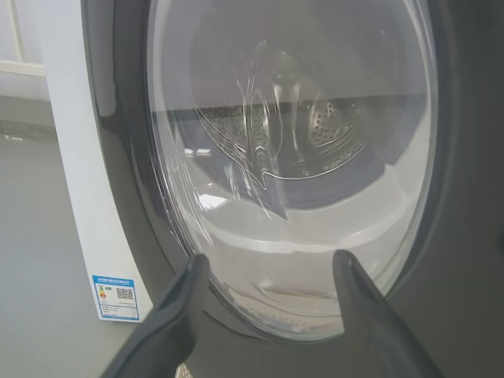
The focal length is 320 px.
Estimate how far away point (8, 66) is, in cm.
105.5
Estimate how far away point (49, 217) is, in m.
0.803
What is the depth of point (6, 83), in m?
1.139
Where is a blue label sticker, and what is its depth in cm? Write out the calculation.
Location: (115, 296)
Endpoints: (96, 301), (136, 295)
Size in pixels = √((136 - 96)² + (301 - 295)²) = 40 px
True size ≈ 7.1 cm
Depth = focal length × true size / size in pixels = 320 × 7.1 / 40 = 56.8 cm
